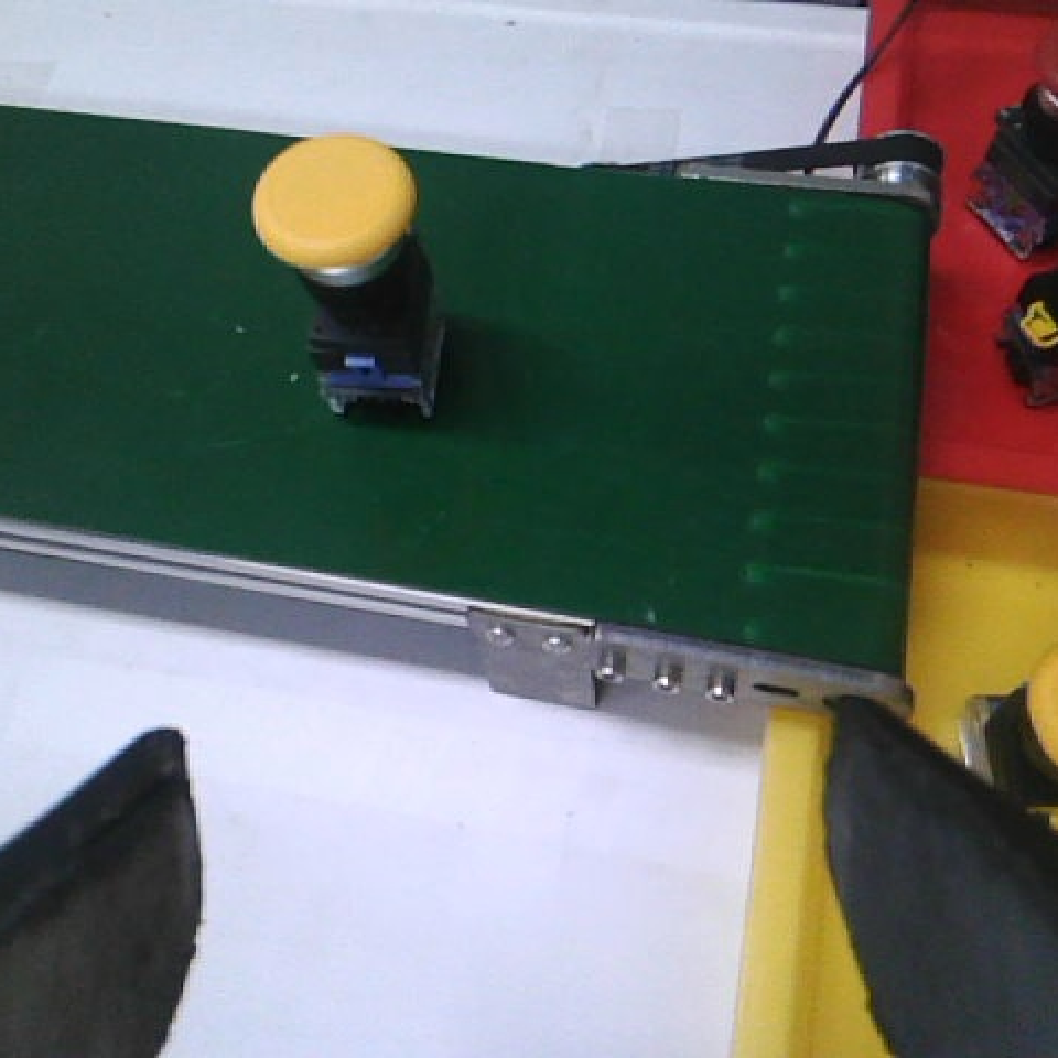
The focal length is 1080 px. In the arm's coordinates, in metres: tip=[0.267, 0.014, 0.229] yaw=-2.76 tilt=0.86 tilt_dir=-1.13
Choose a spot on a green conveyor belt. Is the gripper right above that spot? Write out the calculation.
Green conveyor belt: pixel (54, 331)
Where the gripper would land: (585, 987)
Gap right in the picture: about -0.150 m
Gap up in the picture: about 0.181 m
Picture right, in the arm's axes = (cos(yaw), sin(yaw)) = (cos(-2.76), sin(-2.76)) = (-0.928, -0.372)
Picture up, in the arm's axes = (-sin(yaw), cos(yaw)) = (0.372, -0.928)
Move = gap right * picture right + gap up * picture up = -0.150 * (-0.928, -0.372) + 0.181 * (0.372, -0.928) = (0.207, -0.112) m
New position = tip + move = (0.267, 0.014) + (0.207, -0.112) = (0.474, -0.098) m
Distance to move = sqrt(0.207^2 + (-0.112)^2) = 0.235 m
Lined up (within 0.02 m)? 0.235 >= 0.02, so no
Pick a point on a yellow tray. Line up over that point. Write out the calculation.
Yellow tray: pixel (1019, 571)
Where the gripper would land: (585, 987)
Gap right in the picture: about 0.143 m
Gap up in the picture: about 0.116 m
Picture right, in the arm's axes = (cos(yaw), sin(yaw)) = (cos(-2.76), sin(-2.76)) = (-0.928, -0.372)
Picture up, in the arm's axes = (-sin(yaw), cos(yaw)) = (0.372, -0.928)
Move = gap right * picture right + gap up * picture up = 0.143 * (-0.928, -0.372) + 0.116 * (0.372, -0.928) = (-0.090, -0.161) m
New position = tip + move = (0.267, 0.014) + (-0.090, -0.161) = (0.177, -0.147) m
Distance to move = sqrt((-0.090)^2 + (-0.161)^2) = 0.184 m
Lined up before the move (within 0.02 m)? 0.184 >= 0.02, so no
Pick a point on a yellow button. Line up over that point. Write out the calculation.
Yellow button: pixel (333, 199)
Where the gripper would land: (585, 987)
Gap right in the picture: about -0.044 m
Gap up in the picture: about 0.153 m
Picture right, in the arm's axes = (cos(yaw), sin(yaw)) = (cos(-2.76), sin(-2.76)) = (-0.928, -0.372)
Picture up, in the arm's axes = (-sin(yaw), cos(yaw)) = (0.372, -0.928)
Move = gap right * picture right + gap up * picture up = -0.044 * (-0.928, -0.372) + 0.153 * (0.372, -0.928) = (0.098, -0.126) m
New position = tip + move = (0.267, 0.014) + (0.098, -0.126) = (0.365, -0.112) m
Distance to move = sqrt(0.098^2 + (-0.126)^2) = 0.160 m
Lined up before the move (within 0.02 m)? 0.160 >= 0.02, so no
